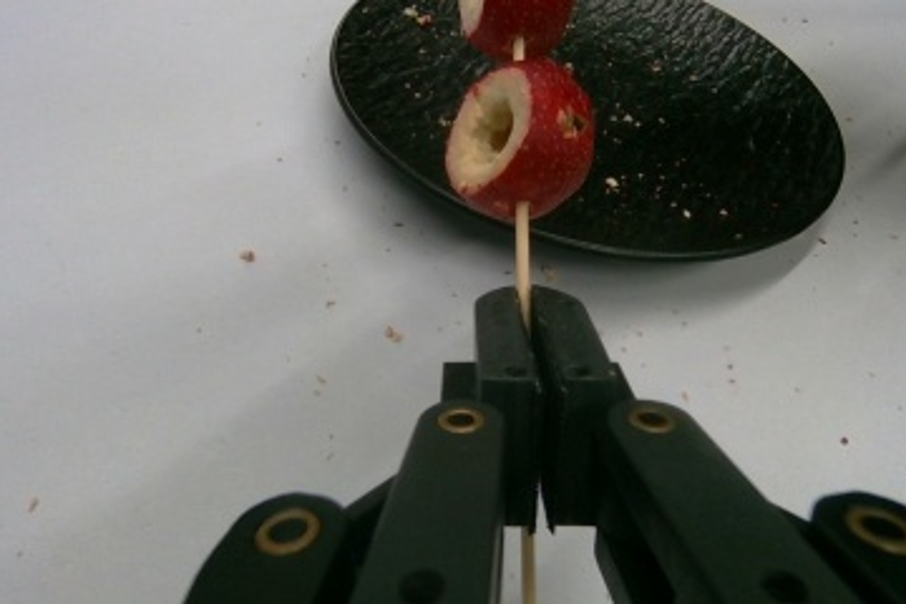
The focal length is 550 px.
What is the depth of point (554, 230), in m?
0.166
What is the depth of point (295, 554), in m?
0.054
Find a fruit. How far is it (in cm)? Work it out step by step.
Pixel: (522, 132)
Edges: (519, 61), (519, 200)
Apparent size = 200 - 61 = 139 px
Actual size ≈ 2.2 cm
Distance from the camera = focal length · actual size / apparent size = 550 · 2.2 / 139 = 8.7 cm
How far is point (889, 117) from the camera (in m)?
0.278
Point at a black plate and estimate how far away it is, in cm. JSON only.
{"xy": [721, 154], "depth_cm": 22.0}
